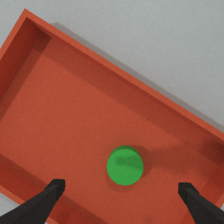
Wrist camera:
TCP to the tray at x=77, y=129, side/vertical/depth components? Answer in metres. Round it. left 0.06 metres, up 0.03 metres, forward 0.09 metres
What's the spacing between the jaw tips and the cylinder at x=125, y=165? Answer in metres. Round it. approx. 0.07 metres
